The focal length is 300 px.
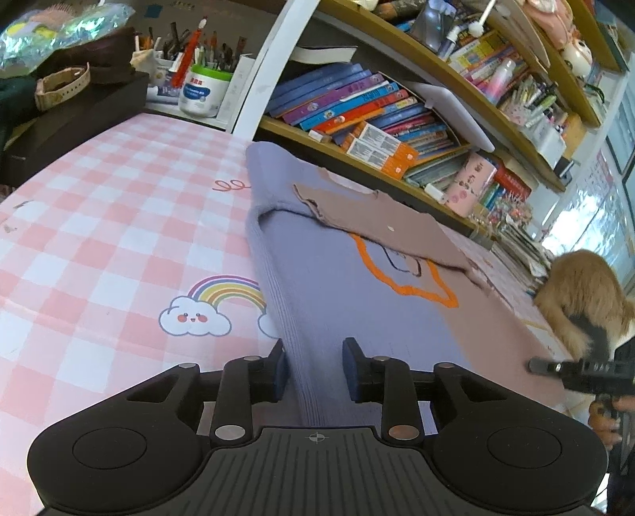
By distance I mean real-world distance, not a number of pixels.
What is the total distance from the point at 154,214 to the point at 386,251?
0.233 m

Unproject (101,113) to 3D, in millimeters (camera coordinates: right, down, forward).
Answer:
(-292, -218, 276)

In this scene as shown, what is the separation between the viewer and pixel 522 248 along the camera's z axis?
0.662 meters

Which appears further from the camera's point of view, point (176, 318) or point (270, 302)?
point (270, 302)

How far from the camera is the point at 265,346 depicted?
169mm

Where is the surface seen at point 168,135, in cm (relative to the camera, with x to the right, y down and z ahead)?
(-21.6, -20.1, 35.6)

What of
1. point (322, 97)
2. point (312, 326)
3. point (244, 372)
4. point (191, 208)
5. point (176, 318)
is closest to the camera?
point (244, 372)

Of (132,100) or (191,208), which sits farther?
(132,100)

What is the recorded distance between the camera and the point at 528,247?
0.650 metres

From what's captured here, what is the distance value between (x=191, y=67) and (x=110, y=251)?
493 mm

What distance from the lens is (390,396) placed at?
2.98 inches

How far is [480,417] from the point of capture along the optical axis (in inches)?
2.41

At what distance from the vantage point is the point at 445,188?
71.5cm

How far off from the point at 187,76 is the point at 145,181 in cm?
36.6

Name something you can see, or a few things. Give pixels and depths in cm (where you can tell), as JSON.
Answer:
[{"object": "bookshelf", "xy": [397, 131], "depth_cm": 60.6}, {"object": "sweater", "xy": [337, 286], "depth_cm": 23.6}, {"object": "table", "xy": [99, 238], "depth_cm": 16.4}, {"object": "furry cuff", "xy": [576, 294]}, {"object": "orange-outlined motif", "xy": [402, 290], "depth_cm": 28.1}]

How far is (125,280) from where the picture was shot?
153 mm

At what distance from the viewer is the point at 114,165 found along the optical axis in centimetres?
23.8

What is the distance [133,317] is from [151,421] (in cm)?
10.1
